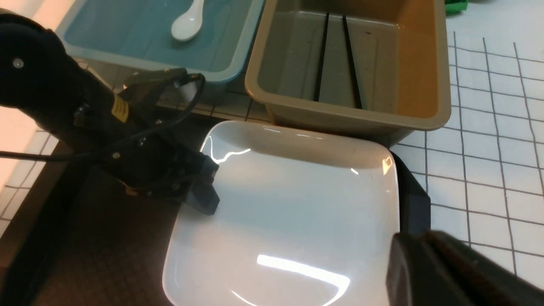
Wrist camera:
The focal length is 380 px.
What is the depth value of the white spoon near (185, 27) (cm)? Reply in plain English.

The camera is separated from the white spoon near (185, 27) by 56.9 cm.

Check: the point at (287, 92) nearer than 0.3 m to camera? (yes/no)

no

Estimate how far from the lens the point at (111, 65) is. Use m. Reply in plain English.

In camera coordinates, the point at (111, 65) has a depth of 0.445 m.

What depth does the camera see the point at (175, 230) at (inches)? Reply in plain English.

Seen from the camera, the point at (175, 230) lies at a depth of 16.6 in.

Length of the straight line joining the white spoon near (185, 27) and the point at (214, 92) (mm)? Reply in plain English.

The distance of the white spoon near (185, 27) from the point at (214, 92) is about 151 mm.

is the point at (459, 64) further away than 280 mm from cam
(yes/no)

yes

